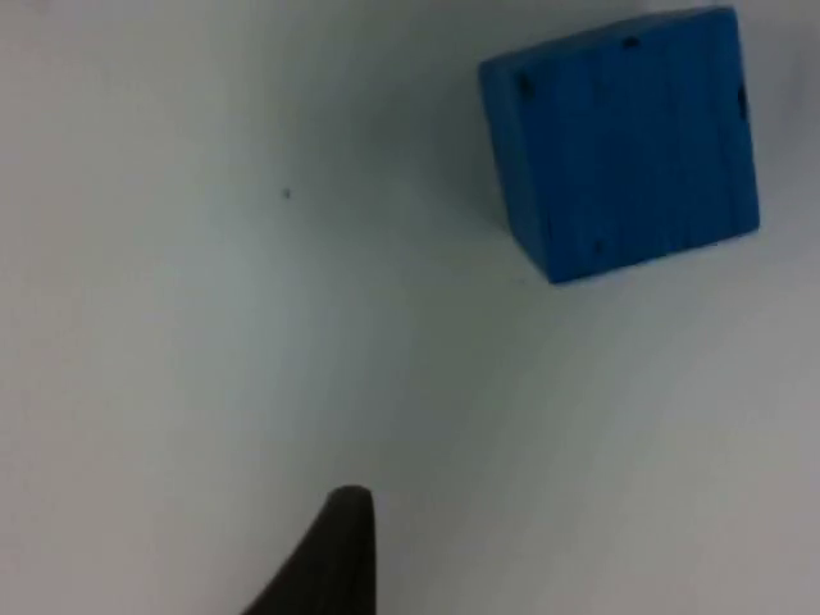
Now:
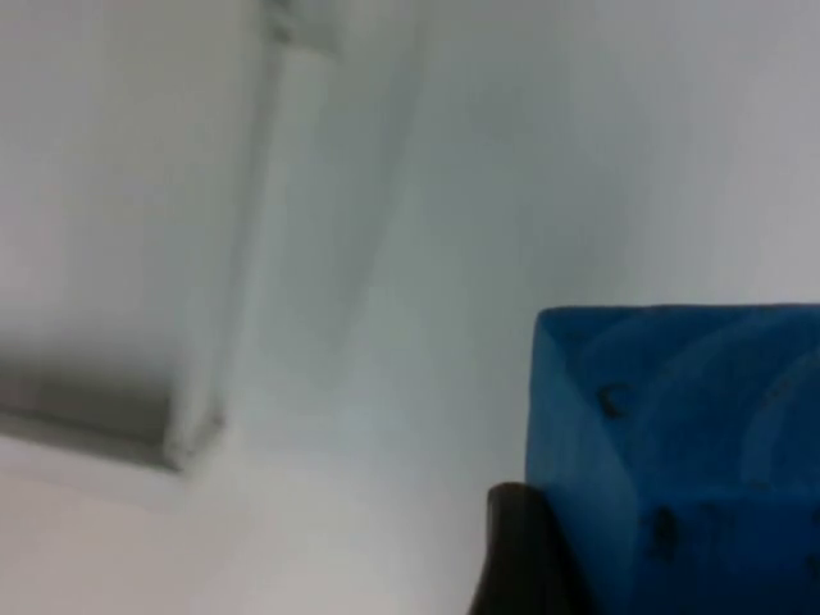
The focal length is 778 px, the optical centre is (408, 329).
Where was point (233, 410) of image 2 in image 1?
out of view
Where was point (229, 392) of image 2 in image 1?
out of view
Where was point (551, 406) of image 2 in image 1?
on the gripper
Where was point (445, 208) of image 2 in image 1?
out of view
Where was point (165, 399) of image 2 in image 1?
out of view
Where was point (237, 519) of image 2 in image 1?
out of view
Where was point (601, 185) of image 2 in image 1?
out of view
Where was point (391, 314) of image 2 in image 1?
out of view
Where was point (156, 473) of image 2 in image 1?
out of view
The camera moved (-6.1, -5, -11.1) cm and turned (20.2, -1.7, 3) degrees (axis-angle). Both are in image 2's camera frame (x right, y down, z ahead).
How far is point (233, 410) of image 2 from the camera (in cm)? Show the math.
Match in image 1: out of view, so can't triangulate
Depth by eye: about 32.4 cm
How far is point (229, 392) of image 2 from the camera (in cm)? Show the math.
Match in image 1: out of view, so can't triangulate
Depth by eye: about 32.4 cm
